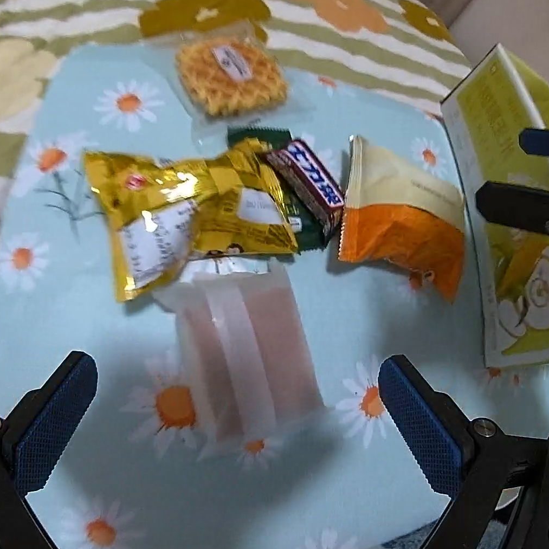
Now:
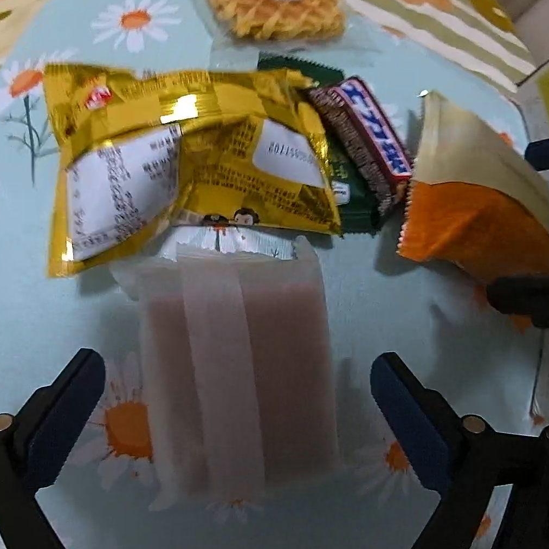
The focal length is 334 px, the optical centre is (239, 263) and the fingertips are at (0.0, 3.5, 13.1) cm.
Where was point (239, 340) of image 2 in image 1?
[246, 329]
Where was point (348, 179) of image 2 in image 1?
[299, 214]
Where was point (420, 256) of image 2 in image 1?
[355, 259]
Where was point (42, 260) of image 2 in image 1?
[103, 292]
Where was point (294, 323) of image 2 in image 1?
[277, 314]
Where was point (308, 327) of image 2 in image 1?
[286, 315]
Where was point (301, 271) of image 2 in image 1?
[276, 280]
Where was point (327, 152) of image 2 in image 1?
[283, 197]
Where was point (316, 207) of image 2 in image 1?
[280, 237]
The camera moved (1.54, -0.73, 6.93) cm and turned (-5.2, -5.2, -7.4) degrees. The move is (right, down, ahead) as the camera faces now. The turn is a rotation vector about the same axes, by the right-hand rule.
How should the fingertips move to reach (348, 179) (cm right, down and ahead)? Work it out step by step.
Match in image 1: (299, 214)
Lens distortion: too large to triangulate
Estimated depth ≈ 15.0 cm
Right of the camera ≈ 5.2 cm
Down from the camera ≈ -4.0 cm
From the fingertips = (right, down, depth) − fingertips = (5.2, -4.0, 15.0) − (0.0, 3.5, 13.1) = (5.2, -7.5, 1.9) cm
Between the fingers? no
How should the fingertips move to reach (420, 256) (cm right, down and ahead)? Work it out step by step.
Match in image 1: (355, 259)
Lens distortion: too large to triangulate
Estimated depth ≈ 13.3 cm
Right of the camera ≈ 8.0 cm
Down from the camera ≈ -0.3 cm
From the fingertips = (right, down, depth) − fingertips = (8.0, -0.3, 13.3) − (0.0, 3.5, 13.1) = (8.0, -3.8, 0.2) cm
Between the fingers? no
